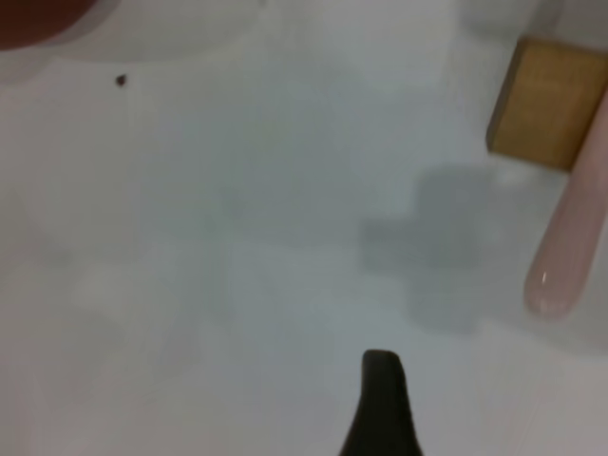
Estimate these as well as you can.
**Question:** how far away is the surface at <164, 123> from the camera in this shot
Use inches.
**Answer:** 8.5 in.

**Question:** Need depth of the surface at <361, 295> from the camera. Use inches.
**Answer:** 8.4 in.

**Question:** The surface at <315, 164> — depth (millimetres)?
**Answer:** 205 mm.

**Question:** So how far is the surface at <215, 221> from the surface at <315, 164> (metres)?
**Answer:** 0.046 m.

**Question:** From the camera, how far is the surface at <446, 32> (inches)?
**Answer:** 7.2 in.

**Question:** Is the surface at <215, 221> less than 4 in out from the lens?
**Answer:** No.

